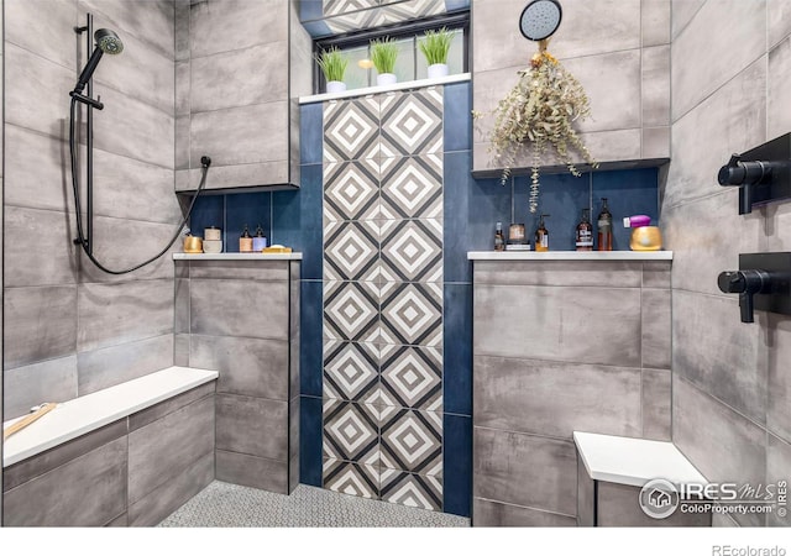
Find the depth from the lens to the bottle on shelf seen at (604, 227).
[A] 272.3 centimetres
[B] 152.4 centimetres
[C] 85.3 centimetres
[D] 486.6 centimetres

B

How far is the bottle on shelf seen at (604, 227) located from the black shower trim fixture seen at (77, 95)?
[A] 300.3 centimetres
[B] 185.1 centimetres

B

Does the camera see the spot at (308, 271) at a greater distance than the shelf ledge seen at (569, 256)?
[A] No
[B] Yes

B

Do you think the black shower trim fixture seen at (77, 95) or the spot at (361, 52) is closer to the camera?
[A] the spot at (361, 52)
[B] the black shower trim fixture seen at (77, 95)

B

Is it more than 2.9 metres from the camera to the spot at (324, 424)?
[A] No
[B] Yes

A

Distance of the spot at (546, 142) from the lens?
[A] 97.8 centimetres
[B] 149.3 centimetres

B

